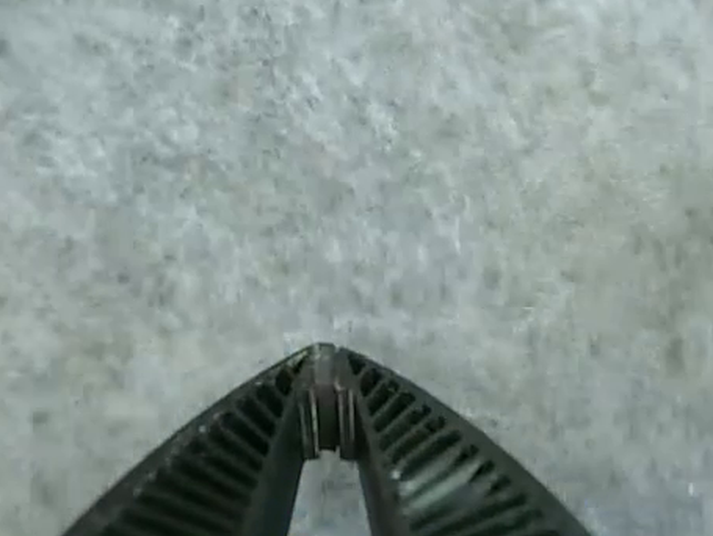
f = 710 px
1. What depth does the camera see the point at (643, 215) at in mm?
It's 134 mm away.
2. I need to know: is the point at (459, 206) over 200 mm from the camera? (Y/N)
N
3. Could you estimate how far the point at (444, 191) is from the camera in mm?
Estimated at 130 mm.
4. distance from camera to the point at (118, 177) in mm?
The camera is 126 mm from the point at (118, 177).
5. What's the range from the camera to the point at (549, 369) in mm?
139 mm from the camera.
6. Say the depth of the point at (138, 176). (in mm)
Its depth is about 126 mm.
